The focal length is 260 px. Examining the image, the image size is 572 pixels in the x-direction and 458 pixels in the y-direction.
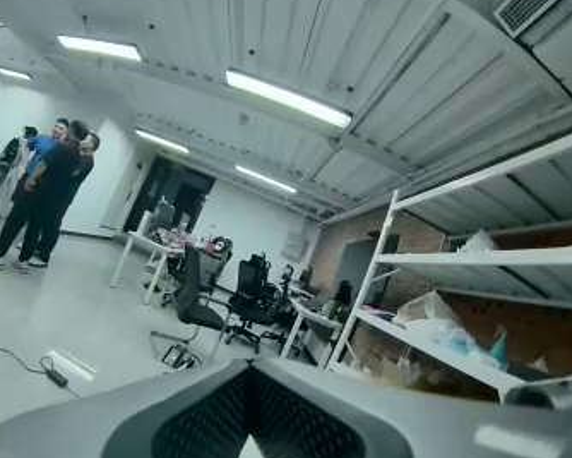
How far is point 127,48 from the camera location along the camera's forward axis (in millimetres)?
1890

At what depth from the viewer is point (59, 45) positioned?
7.816 ft

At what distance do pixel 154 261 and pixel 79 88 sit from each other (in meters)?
3.666

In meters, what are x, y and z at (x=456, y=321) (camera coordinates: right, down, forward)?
(0.909, 0.477, 1.240)

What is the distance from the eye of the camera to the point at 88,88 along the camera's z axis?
3.588m

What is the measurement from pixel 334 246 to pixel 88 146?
13.242 feet

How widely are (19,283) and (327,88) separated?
3.298 m

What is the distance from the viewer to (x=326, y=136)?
2.828 m

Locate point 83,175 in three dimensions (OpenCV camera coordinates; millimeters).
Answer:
(-2169, -590, 2228)

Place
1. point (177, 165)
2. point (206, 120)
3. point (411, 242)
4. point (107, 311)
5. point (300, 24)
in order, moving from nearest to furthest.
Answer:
point (300, 24) < point (107, 311) < point (411, 242) < point (206, 120) < point (177, 165)

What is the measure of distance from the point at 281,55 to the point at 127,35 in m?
1.858

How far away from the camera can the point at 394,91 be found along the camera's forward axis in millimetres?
2081

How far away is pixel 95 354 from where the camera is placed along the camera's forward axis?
51.30 inches

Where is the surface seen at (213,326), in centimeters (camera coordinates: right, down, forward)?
(-57.1, 79.9, 195.4)

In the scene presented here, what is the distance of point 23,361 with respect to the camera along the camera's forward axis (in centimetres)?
83.1

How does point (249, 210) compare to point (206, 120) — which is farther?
point (249, 210)

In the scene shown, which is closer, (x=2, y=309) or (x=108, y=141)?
(x=2, y=309)

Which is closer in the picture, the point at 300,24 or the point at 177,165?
the point at 300,24

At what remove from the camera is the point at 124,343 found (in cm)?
163.5

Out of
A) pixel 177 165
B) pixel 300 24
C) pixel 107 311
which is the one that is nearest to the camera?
pixel 300 24

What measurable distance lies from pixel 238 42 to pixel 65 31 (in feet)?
8.518

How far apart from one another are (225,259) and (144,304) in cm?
119.8

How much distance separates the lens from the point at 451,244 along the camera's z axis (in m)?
1.977
